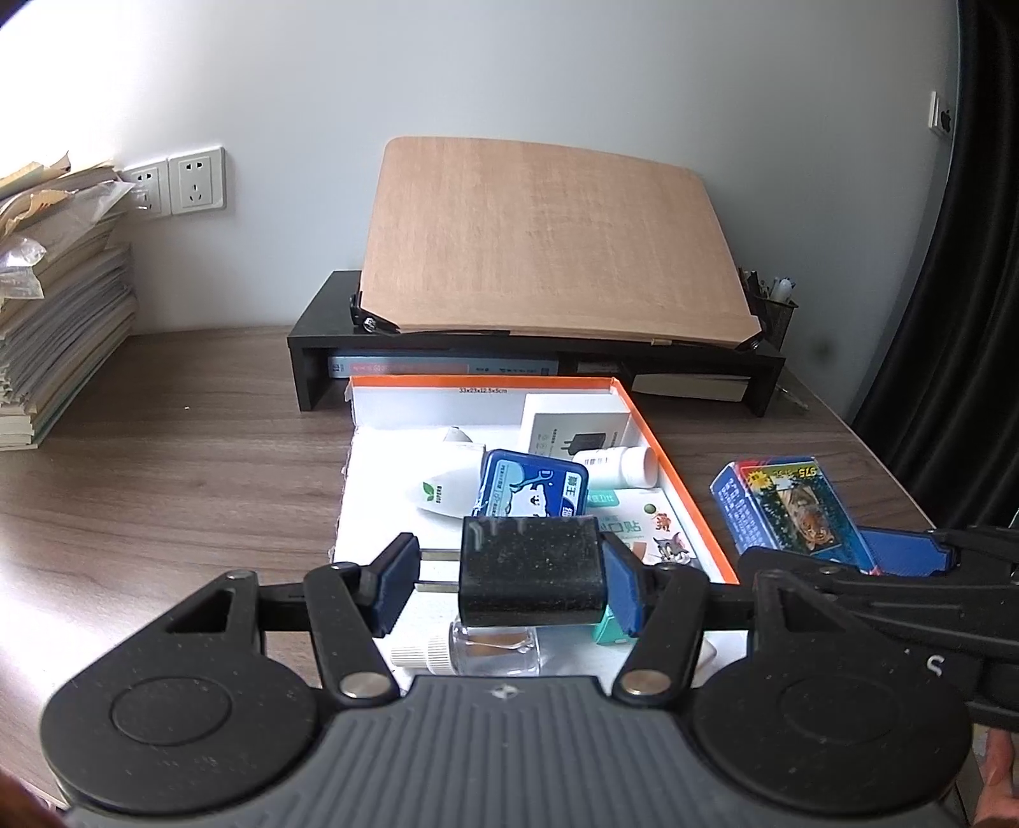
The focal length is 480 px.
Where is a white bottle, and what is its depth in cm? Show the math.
Location: (621, 467)
Opposite edges: (614, 448), (616, 488)
Size in the image = sqrt((616 - 614)^2 + (488 - 448)^2) = 40 px
Real size: about 2.8 cm
Depth = focal length * real size / size in the image = 480 * 2.8 / 40 = 33.6 cm
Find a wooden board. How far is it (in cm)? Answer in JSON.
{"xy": [514, 237], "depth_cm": 43.2}
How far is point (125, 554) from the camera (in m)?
0.252
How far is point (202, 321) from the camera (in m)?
0.558
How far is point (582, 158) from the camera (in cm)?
48.7
